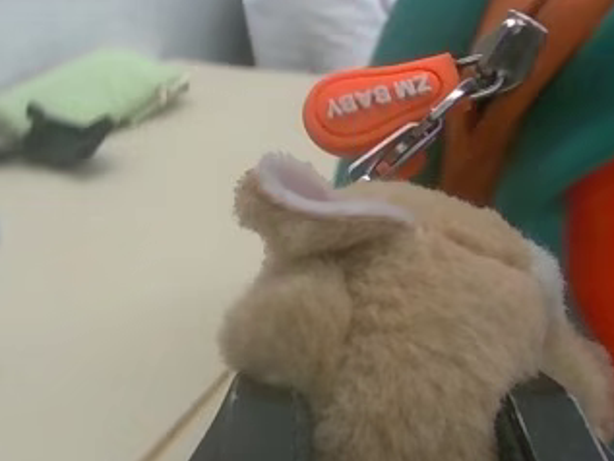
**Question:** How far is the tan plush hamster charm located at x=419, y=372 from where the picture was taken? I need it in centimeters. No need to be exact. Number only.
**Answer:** 7

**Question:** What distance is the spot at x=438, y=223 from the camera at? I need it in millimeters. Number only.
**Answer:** 90

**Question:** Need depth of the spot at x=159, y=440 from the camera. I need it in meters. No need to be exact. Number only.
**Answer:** 0.34

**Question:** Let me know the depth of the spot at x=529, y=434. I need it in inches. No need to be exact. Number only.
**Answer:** 3

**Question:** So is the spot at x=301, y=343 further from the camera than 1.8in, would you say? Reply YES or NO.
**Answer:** YES

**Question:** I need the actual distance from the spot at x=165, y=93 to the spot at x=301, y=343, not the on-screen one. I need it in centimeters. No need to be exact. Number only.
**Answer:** 73

